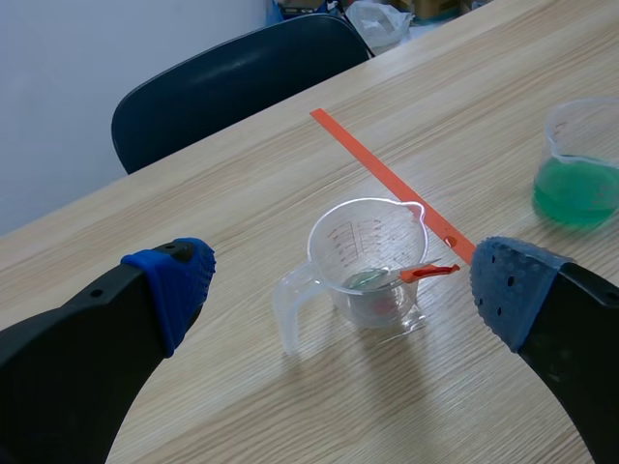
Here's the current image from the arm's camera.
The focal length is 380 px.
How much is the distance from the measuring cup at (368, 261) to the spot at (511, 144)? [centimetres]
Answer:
23.7 centimetres
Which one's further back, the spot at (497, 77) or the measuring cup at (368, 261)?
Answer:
the spot at (497, 77)
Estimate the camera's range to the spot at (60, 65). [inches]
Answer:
30.2 inches
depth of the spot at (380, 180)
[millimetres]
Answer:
454 millimetres
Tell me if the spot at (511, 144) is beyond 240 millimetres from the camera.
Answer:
yes
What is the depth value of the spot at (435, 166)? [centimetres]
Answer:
45.2 centimetres
